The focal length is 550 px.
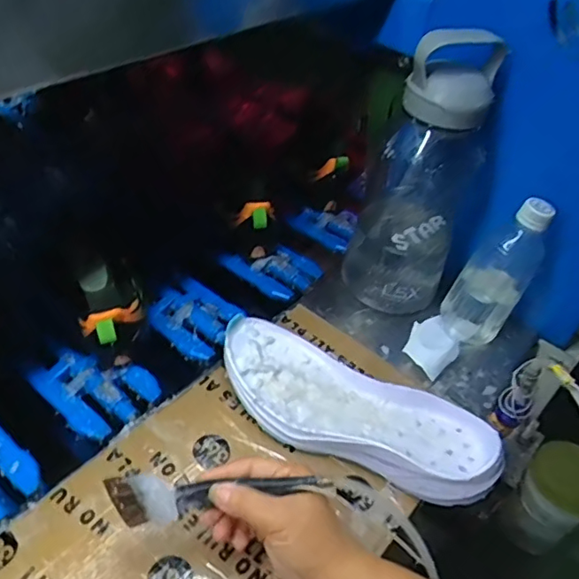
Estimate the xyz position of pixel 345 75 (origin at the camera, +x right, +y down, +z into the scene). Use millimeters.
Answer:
(79, -300, 777)

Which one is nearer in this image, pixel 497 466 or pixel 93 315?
pixel 497 466

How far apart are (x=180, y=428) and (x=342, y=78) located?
537 millimetres

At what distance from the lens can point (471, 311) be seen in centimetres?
64.9

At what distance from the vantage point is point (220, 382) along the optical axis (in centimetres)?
55.8

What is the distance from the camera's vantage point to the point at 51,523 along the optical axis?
0.442 meters

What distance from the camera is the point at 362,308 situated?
676 mm

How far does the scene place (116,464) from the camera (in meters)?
0.485

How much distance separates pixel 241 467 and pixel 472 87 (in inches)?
16.07

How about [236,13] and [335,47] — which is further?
[335,47]

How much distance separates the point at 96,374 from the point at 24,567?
210 mm

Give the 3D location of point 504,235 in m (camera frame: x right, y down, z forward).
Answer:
(0.225, -0.057, 0.580)

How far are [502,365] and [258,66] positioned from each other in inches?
34.47

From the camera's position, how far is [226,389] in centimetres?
55.1

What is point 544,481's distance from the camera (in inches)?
22.97

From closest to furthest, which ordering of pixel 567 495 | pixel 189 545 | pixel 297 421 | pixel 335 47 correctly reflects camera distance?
1. pixel 189 545
2. pixel 297 421
3. pixel 567 495
4. pixel 335 47

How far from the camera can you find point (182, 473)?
48.6 cm

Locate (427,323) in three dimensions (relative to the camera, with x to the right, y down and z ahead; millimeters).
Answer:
(163, 40, 658)

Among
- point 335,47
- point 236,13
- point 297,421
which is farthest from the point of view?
point 335,47

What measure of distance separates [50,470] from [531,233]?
2.248ft

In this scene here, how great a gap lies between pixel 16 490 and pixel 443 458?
0.386 m

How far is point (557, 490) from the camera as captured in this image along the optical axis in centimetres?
57.1

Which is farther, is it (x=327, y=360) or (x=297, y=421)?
(x=327, y=360)
